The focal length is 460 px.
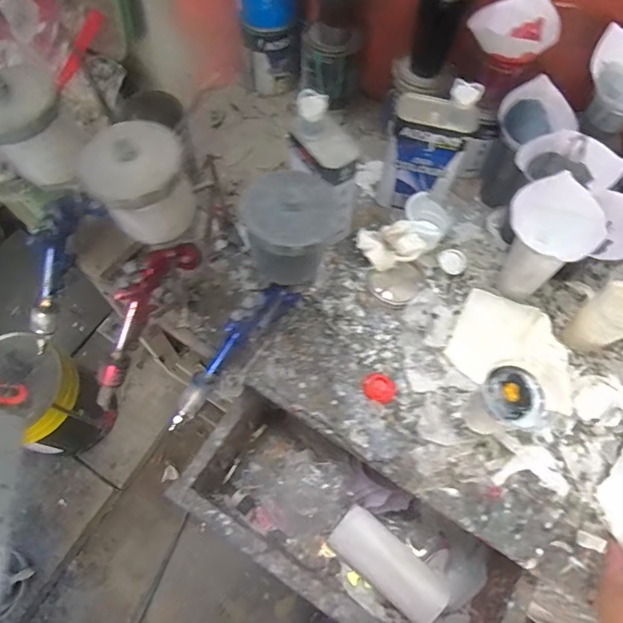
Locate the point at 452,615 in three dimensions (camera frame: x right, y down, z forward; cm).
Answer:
(21.9, 47.3, 71.7)

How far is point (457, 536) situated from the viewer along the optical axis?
76.8cm

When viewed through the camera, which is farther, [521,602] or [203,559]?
[203,559]

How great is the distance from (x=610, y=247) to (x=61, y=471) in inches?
58.91

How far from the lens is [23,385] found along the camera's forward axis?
1.140 meters

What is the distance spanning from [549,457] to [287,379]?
37.1 centimetres

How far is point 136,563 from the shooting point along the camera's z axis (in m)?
1.333

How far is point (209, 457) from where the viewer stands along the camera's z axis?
69.9 centimetres

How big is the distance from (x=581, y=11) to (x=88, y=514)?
1.617 metres

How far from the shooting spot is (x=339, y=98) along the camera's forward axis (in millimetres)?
888

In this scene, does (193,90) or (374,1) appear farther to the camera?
(193,90)

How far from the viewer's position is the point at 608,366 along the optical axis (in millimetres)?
677

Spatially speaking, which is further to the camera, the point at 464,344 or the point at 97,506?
the point at 97,506

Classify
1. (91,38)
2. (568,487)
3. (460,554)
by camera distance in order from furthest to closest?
(91,38) > (460,554) > (568,487)

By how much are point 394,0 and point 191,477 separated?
845 mm

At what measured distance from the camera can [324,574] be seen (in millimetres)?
756

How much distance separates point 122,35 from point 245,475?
1109 millimetres

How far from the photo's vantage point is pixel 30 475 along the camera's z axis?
1.344m

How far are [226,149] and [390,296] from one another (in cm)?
46.8

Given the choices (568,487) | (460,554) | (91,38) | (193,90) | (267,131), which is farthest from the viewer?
(193,90)

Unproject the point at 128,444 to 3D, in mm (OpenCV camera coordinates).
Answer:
(-562, 410, 1419)

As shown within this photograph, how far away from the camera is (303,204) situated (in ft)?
1.647

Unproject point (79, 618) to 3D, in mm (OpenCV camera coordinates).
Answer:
(-644, 851, 1279)
